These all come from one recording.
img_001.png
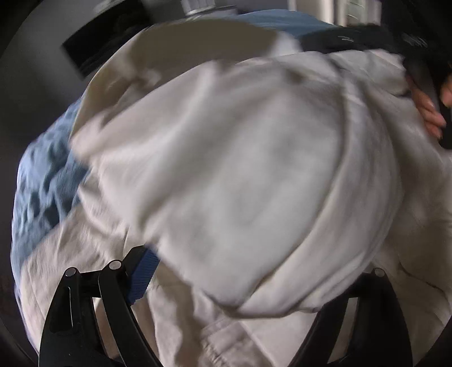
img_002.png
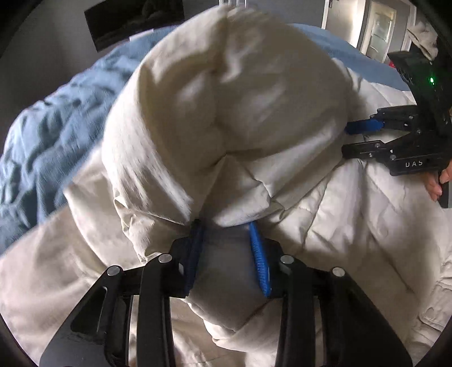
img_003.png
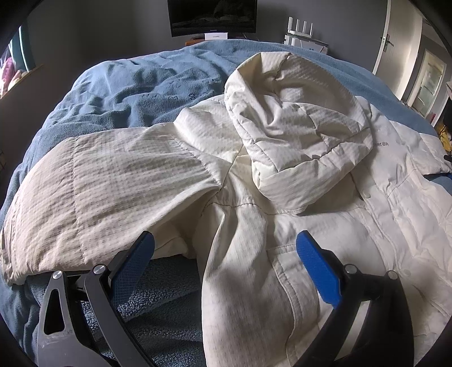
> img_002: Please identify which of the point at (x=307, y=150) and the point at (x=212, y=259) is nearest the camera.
The point at (x=212, y=259), it seems.
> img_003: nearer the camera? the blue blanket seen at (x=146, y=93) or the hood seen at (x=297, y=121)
The hood is in front.
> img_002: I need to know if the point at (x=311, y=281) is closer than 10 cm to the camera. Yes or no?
Yes.
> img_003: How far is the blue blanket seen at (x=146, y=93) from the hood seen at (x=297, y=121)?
It comes to 32.6 cm.
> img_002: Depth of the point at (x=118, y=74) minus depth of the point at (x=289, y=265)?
The point at (x=118, y=74) is 17.5 cm farther back.
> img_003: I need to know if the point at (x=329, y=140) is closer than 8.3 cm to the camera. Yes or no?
No.
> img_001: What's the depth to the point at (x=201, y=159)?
Approximately 7.0 cm.
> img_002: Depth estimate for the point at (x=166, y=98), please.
It's roughly 8.0 cm from the lens.
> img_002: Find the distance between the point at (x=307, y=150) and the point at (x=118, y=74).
The distance is about 36.0 cm.
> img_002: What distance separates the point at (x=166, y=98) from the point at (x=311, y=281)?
11.2 cm or so.
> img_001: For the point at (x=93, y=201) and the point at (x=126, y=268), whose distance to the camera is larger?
The point at (x=93, y=201) is the more distant one.
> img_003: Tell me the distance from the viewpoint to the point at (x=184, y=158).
Depth: 18.3 cm.
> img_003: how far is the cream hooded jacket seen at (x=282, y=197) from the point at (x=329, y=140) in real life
I get 10.6 cm.
